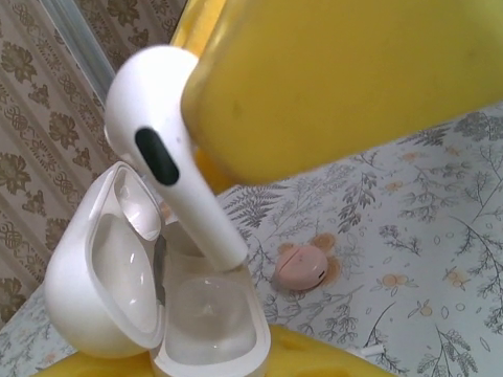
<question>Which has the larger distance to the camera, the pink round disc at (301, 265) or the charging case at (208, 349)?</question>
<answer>the pink round disc</answer>
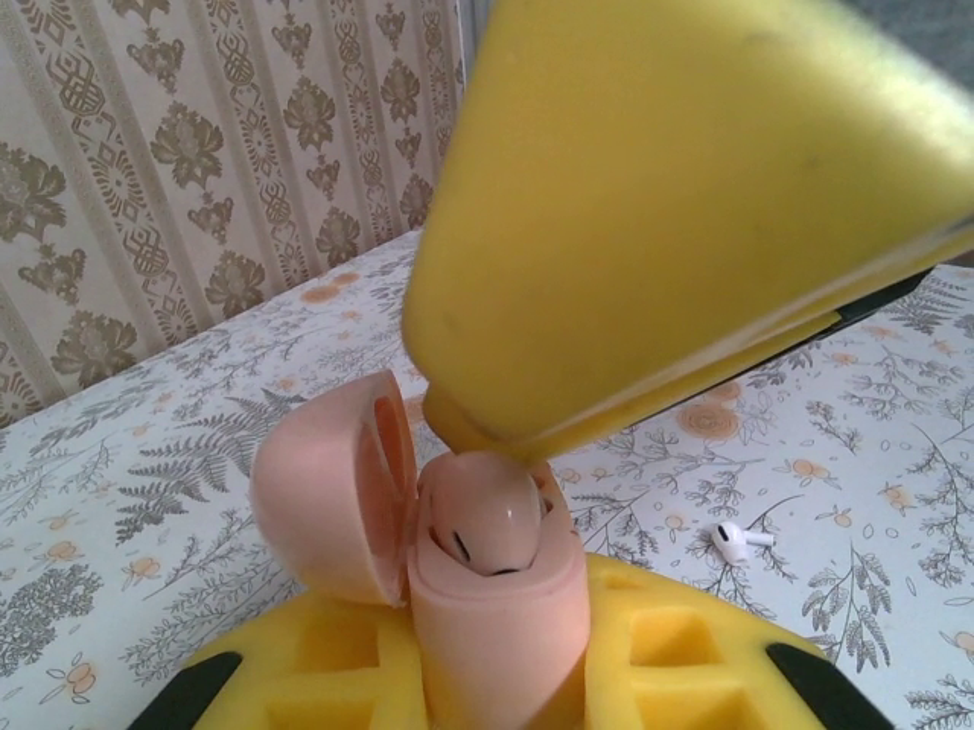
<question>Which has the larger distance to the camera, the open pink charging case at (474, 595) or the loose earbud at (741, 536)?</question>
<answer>the loose earbud</answer>
